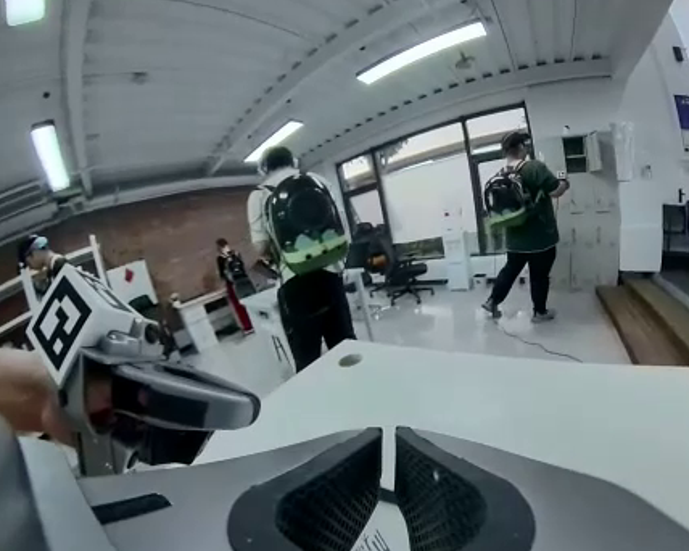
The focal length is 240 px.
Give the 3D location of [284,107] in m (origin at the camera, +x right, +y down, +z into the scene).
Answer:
(-0.872, -2.288, 3.117)

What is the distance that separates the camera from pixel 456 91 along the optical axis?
2.937 m

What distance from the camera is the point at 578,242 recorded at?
2057 millimetres

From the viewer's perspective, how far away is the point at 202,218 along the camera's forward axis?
4311mm

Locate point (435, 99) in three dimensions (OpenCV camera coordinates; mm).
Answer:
(1231, -2684, 3173)

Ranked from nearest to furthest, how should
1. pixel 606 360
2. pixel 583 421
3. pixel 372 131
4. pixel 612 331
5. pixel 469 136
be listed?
1. pixel 583 421
2. pixel 606 360
3. pixel 612 331
4. pixel 469 136
5. pixel 372 131

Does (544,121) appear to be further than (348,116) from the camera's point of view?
No

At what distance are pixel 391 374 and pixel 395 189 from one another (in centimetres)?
439.1

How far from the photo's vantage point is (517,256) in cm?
185.6

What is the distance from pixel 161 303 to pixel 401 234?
4326 millimetres

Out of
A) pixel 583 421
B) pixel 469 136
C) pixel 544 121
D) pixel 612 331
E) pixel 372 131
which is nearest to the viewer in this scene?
pixel 583 421

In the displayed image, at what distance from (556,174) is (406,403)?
317.2cm

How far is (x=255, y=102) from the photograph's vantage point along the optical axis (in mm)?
2804

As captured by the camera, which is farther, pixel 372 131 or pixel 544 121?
pixel 372 131

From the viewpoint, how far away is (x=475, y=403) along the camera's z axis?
30.6 centimetres

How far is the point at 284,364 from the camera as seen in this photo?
2.471 meters

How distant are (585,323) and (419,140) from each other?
362.8cm

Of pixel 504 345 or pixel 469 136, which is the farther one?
pixel 469 136

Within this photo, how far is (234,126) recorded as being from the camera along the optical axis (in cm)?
324.4

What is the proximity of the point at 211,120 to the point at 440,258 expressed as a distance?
395.4 centimetres

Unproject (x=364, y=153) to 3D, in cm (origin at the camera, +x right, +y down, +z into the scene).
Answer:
(33.1, -235.5, 459.7)

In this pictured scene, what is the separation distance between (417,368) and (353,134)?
476.6 cm

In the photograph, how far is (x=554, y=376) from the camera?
0.291 meters
